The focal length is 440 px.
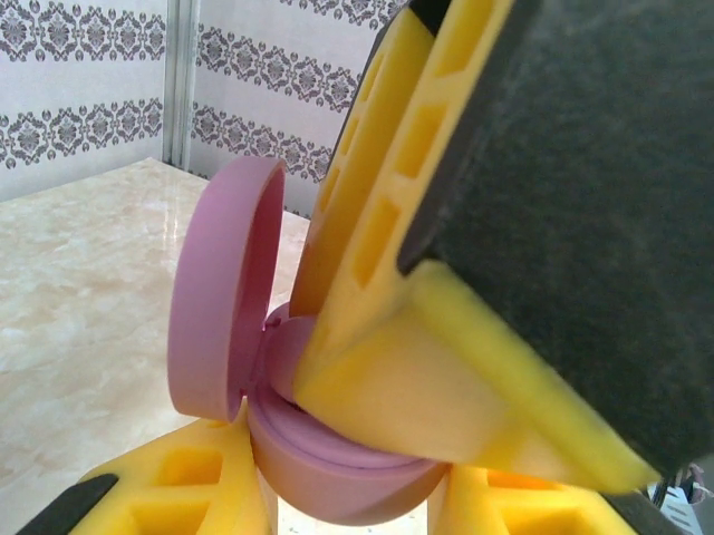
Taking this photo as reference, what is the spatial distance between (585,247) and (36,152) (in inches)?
29.48

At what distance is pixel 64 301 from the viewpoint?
0.447 meters

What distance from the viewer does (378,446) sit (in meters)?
0.060

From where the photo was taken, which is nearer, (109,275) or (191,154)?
(109,275)

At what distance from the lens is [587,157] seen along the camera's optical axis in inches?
1.20

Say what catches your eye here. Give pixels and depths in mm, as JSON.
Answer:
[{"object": "charging case", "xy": [335, 468], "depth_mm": 70}]

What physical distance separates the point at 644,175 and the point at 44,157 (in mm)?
759

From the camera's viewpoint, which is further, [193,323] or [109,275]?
[109,275]

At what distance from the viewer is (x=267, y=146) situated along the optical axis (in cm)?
80.3

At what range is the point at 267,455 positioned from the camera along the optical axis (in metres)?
0.075

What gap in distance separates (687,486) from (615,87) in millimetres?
578

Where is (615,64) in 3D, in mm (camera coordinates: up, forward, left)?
(14, 29, -18)

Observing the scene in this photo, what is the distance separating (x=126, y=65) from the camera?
2.267 feet

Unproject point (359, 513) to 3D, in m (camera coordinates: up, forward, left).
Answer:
(-0.042, 0.076, -0.002)

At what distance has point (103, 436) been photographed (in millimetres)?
337

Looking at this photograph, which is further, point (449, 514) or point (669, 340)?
point (449, 514)

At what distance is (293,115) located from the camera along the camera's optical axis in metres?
0.762

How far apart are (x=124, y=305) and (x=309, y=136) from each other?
1.450 ft
